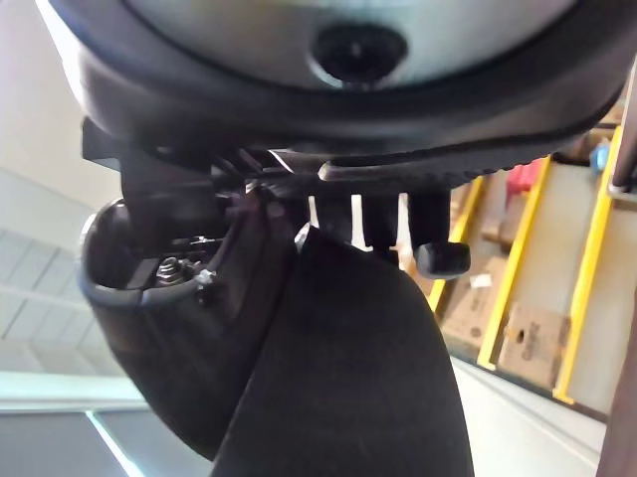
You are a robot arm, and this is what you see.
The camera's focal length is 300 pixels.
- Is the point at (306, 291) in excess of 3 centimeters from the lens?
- yes
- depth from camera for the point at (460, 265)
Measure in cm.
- about 13.7 centimeters
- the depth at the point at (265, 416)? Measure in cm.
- about 6.0 centimeters
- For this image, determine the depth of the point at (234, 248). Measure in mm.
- about 60 millimeters
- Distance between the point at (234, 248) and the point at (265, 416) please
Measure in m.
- about 0.034 meters
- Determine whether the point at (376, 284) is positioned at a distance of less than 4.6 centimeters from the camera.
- no
